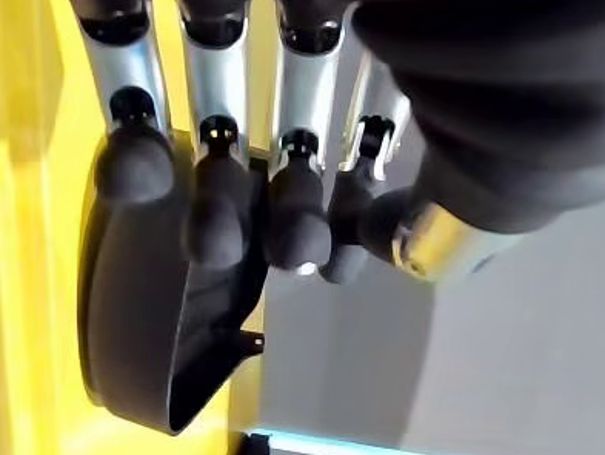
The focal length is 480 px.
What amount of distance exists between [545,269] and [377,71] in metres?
0.81

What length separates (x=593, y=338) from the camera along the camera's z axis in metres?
0.82

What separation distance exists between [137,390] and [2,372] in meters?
0.05

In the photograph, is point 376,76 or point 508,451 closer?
point 376,76

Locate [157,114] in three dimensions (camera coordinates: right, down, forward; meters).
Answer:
(-0.034, -0.026, 0.113)

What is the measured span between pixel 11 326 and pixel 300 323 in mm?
776

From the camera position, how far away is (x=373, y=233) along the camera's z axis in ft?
0.36

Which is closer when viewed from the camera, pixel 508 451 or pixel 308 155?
pixel 308 155

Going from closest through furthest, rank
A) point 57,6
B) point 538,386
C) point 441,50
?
point 441,50, point 57,6, point 538,386

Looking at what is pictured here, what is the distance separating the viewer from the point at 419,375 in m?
0.88

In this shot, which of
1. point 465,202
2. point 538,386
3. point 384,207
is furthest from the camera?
point 538,386

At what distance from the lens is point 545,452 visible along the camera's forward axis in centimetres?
86.2

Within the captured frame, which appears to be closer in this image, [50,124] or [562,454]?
[50,124]

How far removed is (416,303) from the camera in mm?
864

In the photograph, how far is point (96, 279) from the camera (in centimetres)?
18.3

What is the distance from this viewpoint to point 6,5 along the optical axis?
0.460 feet

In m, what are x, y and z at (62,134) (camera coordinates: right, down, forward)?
(-0.086, -0.033, 0.169)

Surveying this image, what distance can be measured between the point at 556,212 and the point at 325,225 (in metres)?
0.05

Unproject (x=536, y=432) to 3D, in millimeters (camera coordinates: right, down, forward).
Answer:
(418, 368, 860)

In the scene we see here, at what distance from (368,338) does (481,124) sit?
2.835 feet

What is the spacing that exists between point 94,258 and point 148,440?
0.420ft

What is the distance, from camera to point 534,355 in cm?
84.0

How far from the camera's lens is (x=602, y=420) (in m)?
0.84
